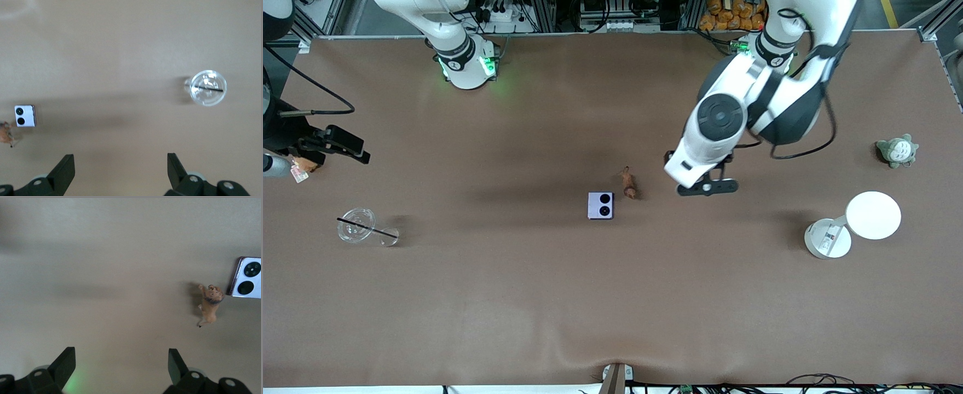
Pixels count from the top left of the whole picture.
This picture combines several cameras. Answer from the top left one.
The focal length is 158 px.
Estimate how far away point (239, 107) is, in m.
0.558
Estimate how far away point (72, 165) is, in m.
0.148
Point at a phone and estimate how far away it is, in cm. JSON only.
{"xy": [25, 116], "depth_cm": 61.7}
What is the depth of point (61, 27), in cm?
57.4
